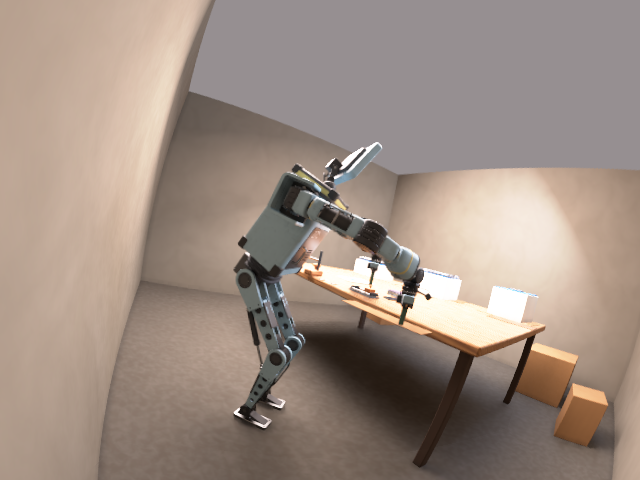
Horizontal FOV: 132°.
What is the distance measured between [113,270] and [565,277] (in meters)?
4.108

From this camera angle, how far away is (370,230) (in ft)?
2.942

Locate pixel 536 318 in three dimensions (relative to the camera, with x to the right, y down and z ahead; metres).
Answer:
(2.627, 0.953, 2.563)

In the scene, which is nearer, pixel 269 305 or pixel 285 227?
pixel 285 227

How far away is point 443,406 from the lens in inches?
40.86

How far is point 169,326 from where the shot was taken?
2097mm

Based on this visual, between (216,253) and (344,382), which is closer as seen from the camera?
(344,382)

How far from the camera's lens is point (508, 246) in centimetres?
309.3

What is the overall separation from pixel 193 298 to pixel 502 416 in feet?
11.130

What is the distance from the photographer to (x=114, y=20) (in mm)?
307

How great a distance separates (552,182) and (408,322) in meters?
3.092

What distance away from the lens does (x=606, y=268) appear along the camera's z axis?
74.70 inches

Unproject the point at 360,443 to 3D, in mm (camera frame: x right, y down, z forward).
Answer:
(218, 1094, 1205)

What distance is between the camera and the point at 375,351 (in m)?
2.748

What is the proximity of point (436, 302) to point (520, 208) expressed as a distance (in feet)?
7.162

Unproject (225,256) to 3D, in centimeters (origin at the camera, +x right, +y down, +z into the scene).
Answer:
(-129.9, 22.7, 366.6)

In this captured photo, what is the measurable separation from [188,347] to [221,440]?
1.009m

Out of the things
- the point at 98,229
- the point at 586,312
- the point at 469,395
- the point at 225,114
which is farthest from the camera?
the point at 225,114

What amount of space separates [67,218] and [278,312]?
45.21 inches

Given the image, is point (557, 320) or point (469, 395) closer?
point (469, 395)

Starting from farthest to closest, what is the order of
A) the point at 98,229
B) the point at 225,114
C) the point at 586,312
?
the point at 225,114, the point at 586,312, the point at 98,229

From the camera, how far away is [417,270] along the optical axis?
106.0cm

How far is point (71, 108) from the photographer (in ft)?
1.023
